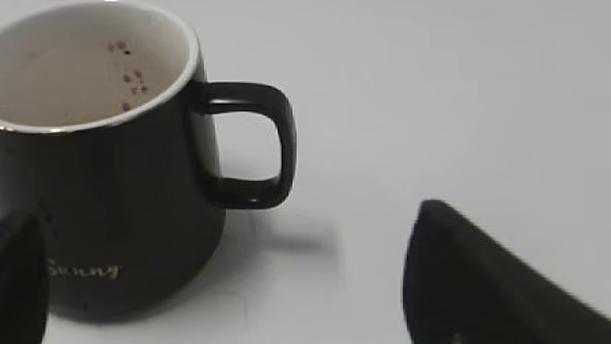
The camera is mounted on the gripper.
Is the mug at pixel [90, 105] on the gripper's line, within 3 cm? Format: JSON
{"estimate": false}
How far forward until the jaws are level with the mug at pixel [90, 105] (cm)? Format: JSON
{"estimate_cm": 15.8}
